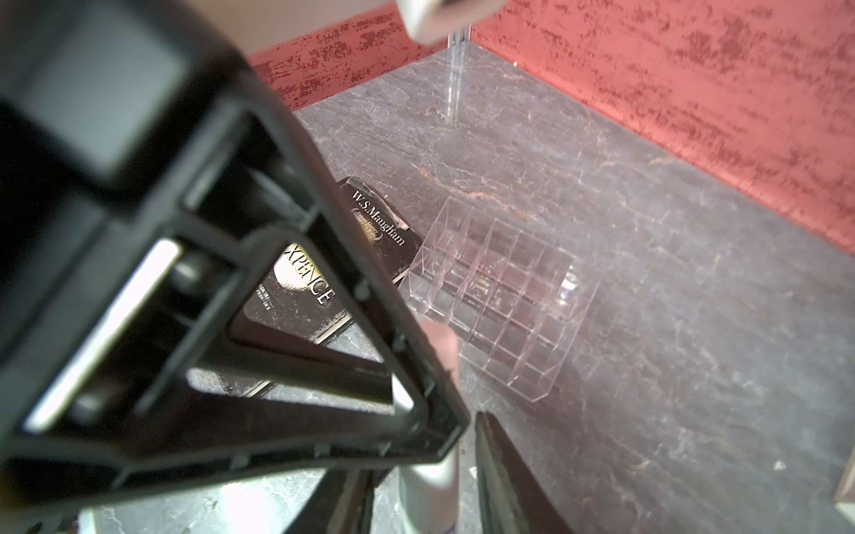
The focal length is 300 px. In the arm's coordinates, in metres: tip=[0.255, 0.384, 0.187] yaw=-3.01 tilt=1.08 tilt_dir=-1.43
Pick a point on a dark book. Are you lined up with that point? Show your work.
Dark book: pixel (295, 305)
Going straight down, the gripper lands at: (423, 432)
Gap right in the image: about -0.124 m
Gap up in the image: about 0.118 m
Image right, in the arm's axes = (cos(yaw), sin(yaw)) = (cos(-3.01), sin(-3.01)) = (-0.991, -0.131)
Image up, in the arm's axes = (-sin(yaw), cos(yaw)) = (0.131, -0.991)
Move = gap right * image right + gap up * image up = -0.124 * (-0.991, -0.131) + 0.118 * (0.131, -0.991) = (0.138, -0.101) m
Target = tip + move = (0.255, 0.384) + (0.138, -0.101) = (0.393, 0.283) m
Length of the move = sqrt(0.138^2 + (-0.101)^2) = 0.171 m
Lined up (within 0.02 m)? 0.171 >= 0.02, so no
